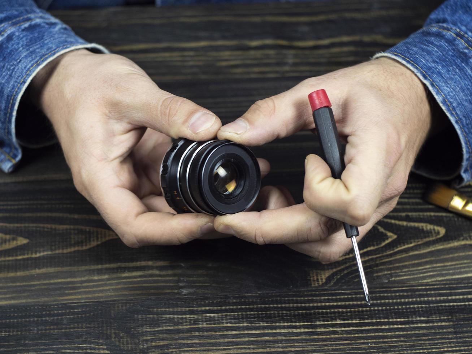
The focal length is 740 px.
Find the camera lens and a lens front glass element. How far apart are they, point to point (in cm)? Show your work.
Camera lens: pixel (209, 177), depth ≈ 43.8 cm
Lens front glass element: pixel (225, 177), depth ≈ 45.9 cm
Gap in the image plane ≈ 0.9 cm
Depth gap = 45.9 - 43.8 = 2.1 cm
Distance = √(gap in the image plane² + depth gap²) = √(0.9² + 2.1²) = 2.3 cm
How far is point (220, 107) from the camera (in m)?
0.569
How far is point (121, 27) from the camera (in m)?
0.620
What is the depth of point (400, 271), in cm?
49.6
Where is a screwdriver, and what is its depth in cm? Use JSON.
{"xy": [334, 159], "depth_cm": 43.0}
